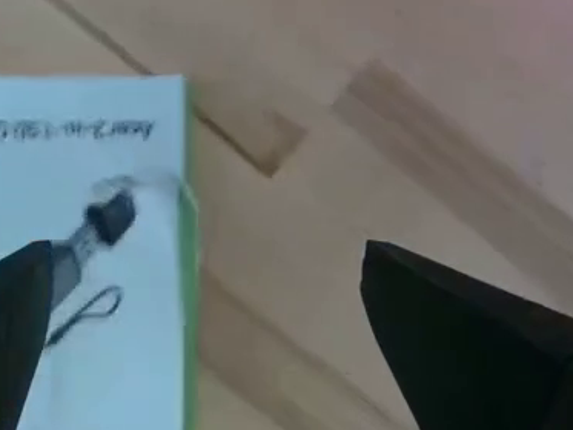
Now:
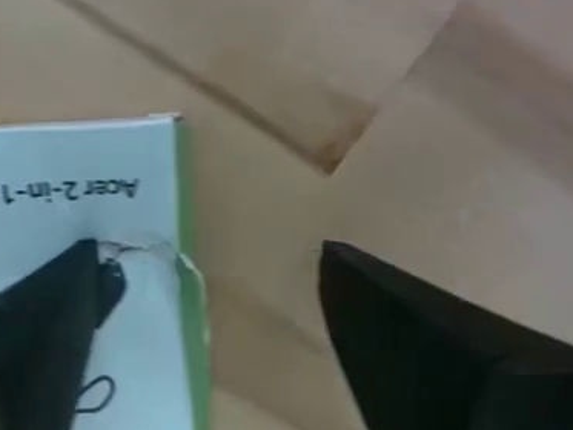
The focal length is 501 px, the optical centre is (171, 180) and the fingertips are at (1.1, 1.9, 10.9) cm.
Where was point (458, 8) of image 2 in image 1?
[370, 61]
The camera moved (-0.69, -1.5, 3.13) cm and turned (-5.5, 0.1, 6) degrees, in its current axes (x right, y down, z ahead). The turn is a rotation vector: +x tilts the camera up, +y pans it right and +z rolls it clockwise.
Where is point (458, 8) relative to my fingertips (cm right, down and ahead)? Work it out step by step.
In image 1: (370, 61)
Lens distortion: small
Corrected for the turn = (370, 61) rotated by (5.5, -0.1, -6) degrees = (358, -12)
Parallax in x = 358 - 458 = -100 px
Pixels from centre = 358 - 171 = 187 px
Depth = (focal length · move right - pixels from centre · move ahead) / parallax = (501 · (-0.69) - 187 · 3.13) / (-100) = (-345.69 - 585.31) / (-100) = -931 / (-100) = 9.3 cm
Right of the camera = (x - centre x) · depth / focal length = (458 - 171) · 9.3 / 501 = 5.3 cm
Down from the camera = (y - centre y) · depth / focal length = (8 - 180) · 9.3 / 501 = -3.2 cm
Offset = (right, down, depth) - fingertips = (5.3, -3.2, 9.3) - (1.1, 1.9, 10.9) = (4.2, -5.1, -1.6) cm
Between the fingers? no
